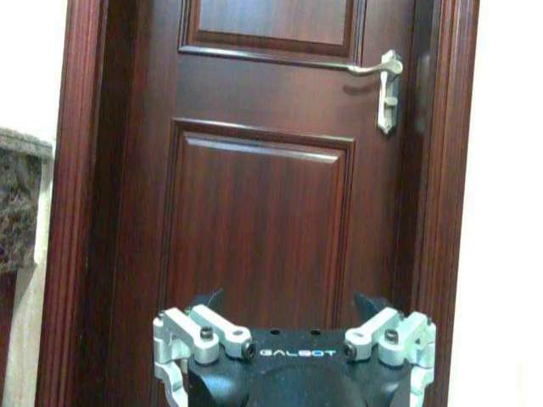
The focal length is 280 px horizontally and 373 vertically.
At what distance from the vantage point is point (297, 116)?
664mm

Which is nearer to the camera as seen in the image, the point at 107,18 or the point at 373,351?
the point at 373,351

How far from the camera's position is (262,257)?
2.181ft

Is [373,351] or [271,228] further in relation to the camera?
[271,228]

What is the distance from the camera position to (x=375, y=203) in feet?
2.128

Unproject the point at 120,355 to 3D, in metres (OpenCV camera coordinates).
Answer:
(-0.391, 0.281, 0.677)

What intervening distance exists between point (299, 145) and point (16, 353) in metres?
0.711

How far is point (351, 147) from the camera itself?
0.655 metres

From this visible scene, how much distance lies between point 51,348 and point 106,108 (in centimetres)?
39.7

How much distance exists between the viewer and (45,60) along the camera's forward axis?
583 millimetres

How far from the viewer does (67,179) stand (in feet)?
1.856

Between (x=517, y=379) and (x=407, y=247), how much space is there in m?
0.268

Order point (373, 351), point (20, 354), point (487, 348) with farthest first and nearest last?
point (20, 354)
point (487, 348)
point (373, 351)

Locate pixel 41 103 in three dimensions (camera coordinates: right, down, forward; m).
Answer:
(-0.499, -0.164, 0.575)

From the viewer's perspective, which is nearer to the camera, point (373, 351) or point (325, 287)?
point (373, 351)

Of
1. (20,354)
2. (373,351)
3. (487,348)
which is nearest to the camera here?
(373,351)

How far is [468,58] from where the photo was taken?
52.9 cm

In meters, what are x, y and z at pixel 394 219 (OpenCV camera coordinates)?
(0.275, 0.023, 0.640)

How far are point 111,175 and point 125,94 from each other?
153 mm

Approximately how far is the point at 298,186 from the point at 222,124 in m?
0.218

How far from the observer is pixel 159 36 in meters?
0.684

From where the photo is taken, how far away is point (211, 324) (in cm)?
14.3

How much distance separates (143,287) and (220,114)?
14.69 inches
